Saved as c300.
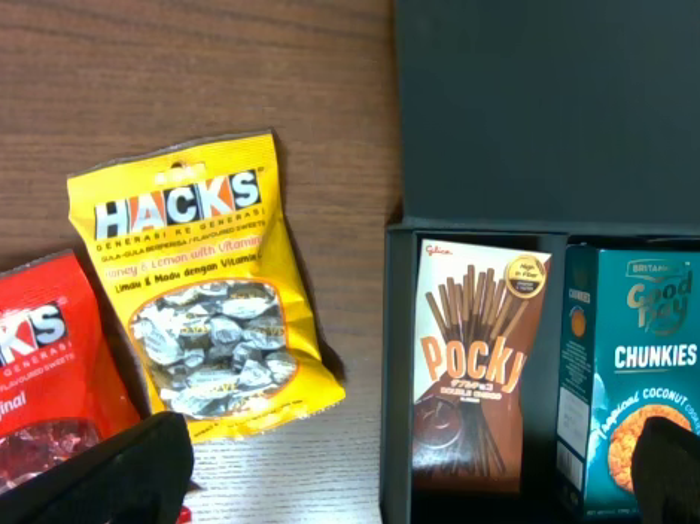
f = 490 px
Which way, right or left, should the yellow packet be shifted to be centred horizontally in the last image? right
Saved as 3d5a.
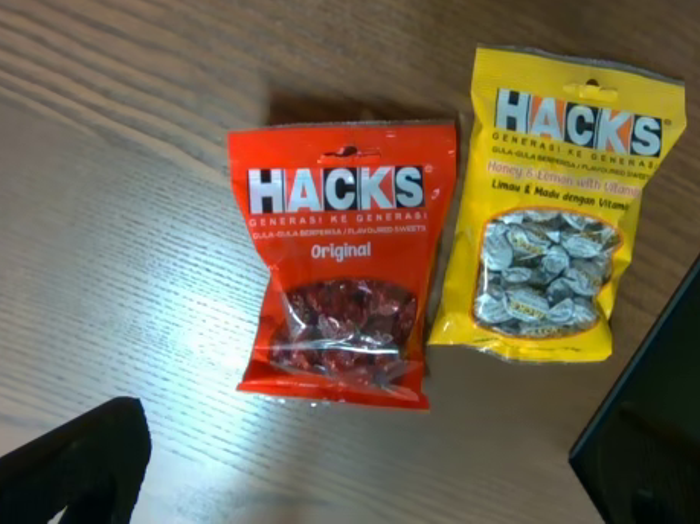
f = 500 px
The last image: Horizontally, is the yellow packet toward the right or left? right
